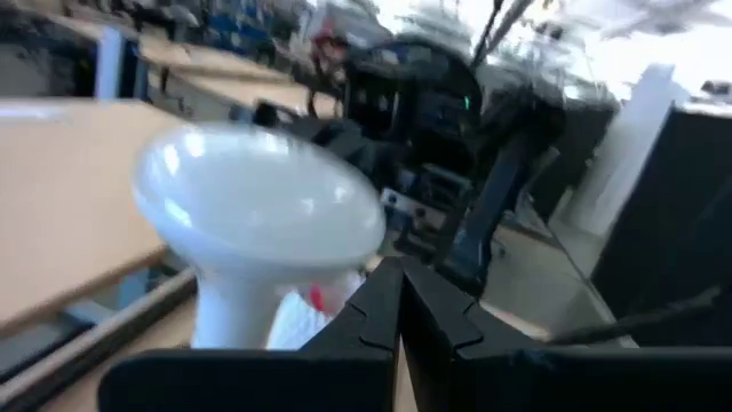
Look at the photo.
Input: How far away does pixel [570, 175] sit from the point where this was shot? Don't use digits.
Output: Four hundred fifty-two centimetres.
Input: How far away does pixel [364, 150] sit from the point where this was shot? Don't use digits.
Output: Twenty-two centimetres.
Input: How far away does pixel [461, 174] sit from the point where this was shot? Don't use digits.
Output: Twenty-three centimetres.
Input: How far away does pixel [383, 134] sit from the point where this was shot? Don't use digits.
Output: Twenty-five centimetres.
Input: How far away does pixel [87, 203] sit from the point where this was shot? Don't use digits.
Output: Sixty-six centimetres.
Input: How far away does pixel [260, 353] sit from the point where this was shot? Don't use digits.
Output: Four centimetres.
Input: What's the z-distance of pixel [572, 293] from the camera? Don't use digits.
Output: Three hundred twenty centimetres.
